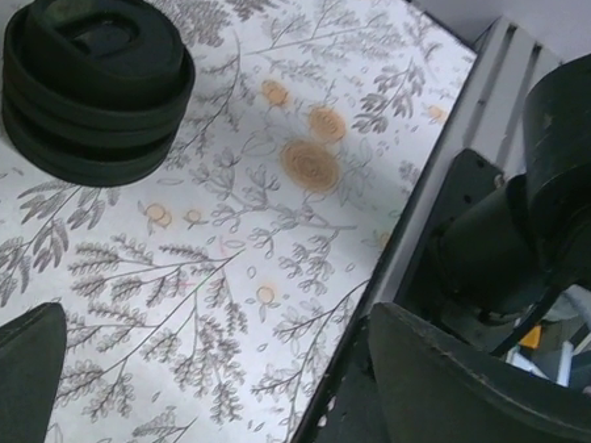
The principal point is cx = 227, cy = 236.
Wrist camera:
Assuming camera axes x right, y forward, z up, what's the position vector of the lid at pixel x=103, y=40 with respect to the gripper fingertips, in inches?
-2.2, 4.3, 4.3

